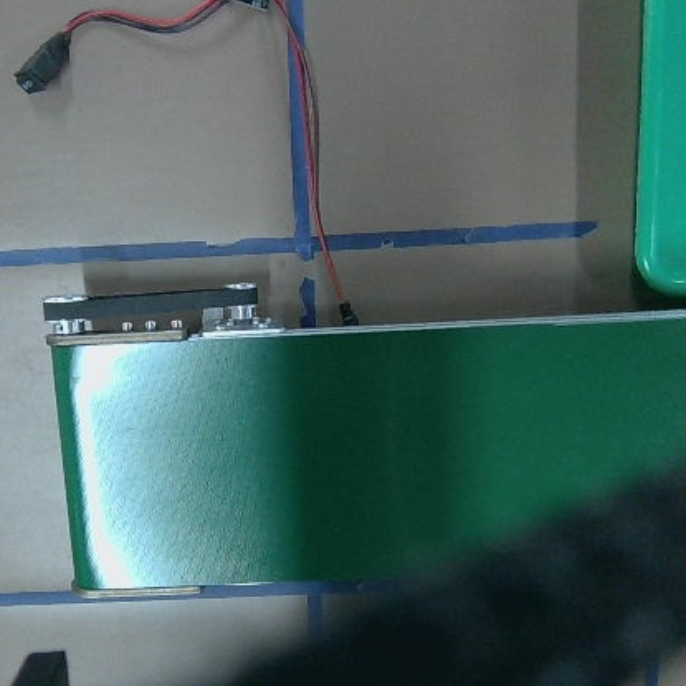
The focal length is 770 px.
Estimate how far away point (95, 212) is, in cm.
48.8
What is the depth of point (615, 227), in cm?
48.4
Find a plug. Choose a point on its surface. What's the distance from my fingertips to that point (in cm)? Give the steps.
Where the fingertips would meet: at (295, 664), depth ≈ 16.0 cm
Plug: at (42, 68), depth ≈ 45.2 cm
Forward = object depth - fingertip depth = 45.2 - 16.0 = 29.2 cm
Right of the fingertips ≈ -12.7 cm
Down from the fingertips ≈ -24.7 cm
Total distance = √(forward² + right² + down²) = √(29.2² + (-12.7)² + (-24.7)²) = 40.3 cm
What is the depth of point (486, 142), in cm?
47.6
